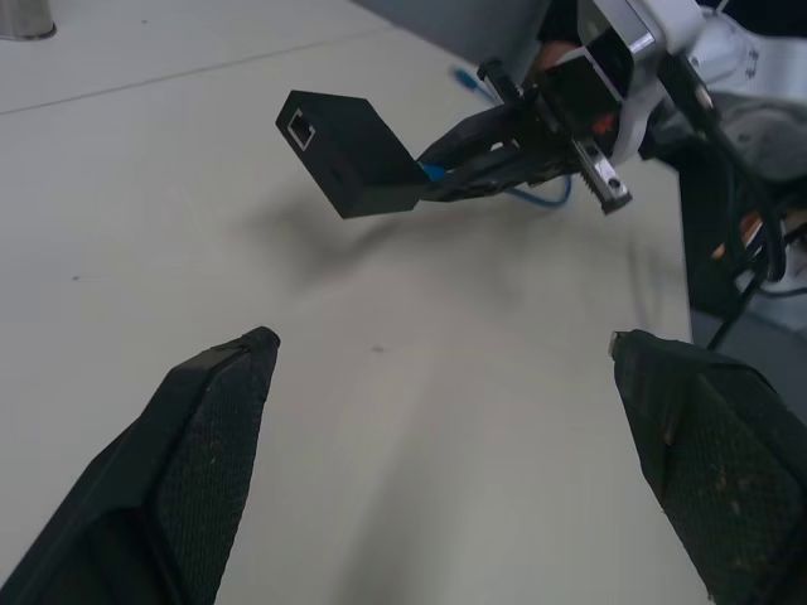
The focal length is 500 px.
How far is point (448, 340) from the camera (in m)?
0.244
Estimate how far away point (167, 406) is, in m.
0.068
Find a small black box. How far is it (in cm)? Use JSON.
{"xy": [357, 160], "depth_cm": 20.2}
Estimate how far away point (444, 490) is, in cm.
18.7
